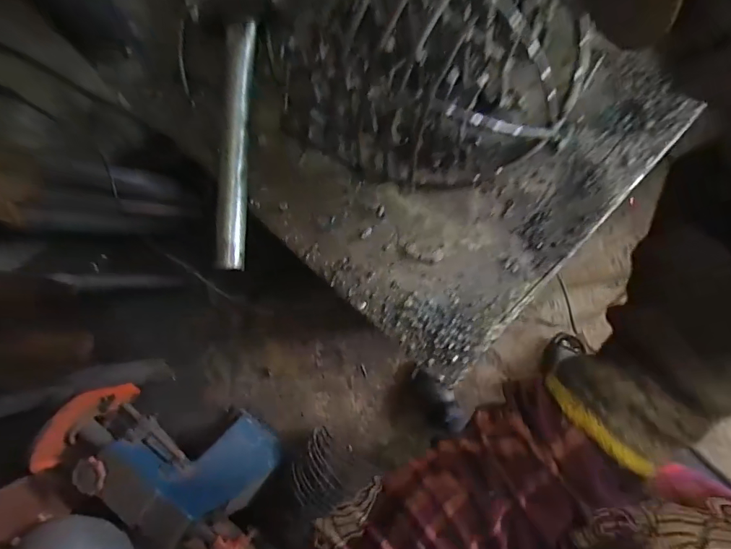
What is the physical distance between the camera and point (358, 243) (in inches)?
13.77

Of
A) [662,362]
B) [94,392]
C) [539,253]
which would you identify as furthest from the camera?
[94,392]

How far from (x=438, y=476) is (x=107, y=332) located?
1218 millimetres

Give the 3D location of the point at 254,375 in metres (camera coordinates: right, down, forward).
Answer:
(-0.322, 0.296, 1.260)

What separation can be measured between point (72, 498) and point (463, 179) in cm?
100.8

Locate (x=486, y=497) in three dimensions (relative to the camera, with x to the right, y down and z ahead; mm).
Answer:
(60, 111, 215)

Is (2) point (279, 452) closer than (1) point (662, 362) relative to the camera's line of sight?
No

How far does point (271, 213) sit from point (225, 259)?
0.177ft

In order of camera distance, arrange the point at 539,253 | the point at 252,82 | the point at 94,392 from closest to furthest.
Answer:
1. the point at 539,253
2. the point at 252,82
3. the point at 94,392

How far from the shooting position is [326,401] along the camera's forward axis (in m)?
1.251

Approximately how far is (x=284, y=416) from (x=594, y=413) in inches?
45.86

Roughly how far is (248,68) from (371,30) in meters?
0.126

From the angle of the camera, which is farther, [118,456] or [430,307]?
[118,456]

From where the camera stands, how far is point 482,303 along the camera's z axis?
0.329m

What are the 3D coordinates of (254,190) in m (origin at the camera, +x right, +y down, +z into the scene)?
(-0.094, -0.072, 0.371)

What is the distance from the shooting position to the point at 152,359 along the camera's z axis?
1311 mm

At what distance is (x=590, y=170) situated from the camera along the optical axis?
0.334 metres

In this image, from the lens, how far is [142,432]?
3.146ft

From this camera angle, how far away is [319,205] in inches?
14.20

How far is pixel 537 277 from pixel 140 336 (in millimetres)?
1260

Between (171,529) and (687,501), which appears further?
(171,529)

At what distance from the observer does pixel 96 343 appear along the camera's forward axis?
116.0 cm

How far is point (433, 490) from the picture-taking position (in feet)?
0.738
